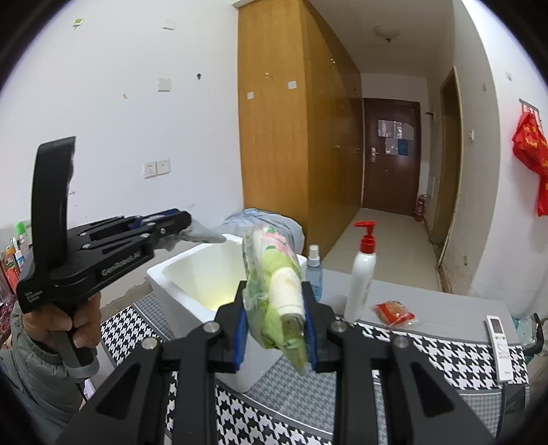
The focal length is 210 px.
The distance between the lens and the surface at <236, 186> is 1.667 meters.
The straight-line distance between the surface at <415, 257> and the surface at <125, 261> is 2.475 meters.
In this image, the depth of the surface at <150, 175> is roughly 1.020 meters.
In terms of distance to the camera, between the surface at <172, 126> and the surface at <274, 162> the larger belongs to the surface at <274, 162>.
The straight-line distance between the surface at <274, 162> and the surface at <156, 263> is 1.075 meters.
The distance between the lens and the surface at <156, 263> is 1.145 meters.
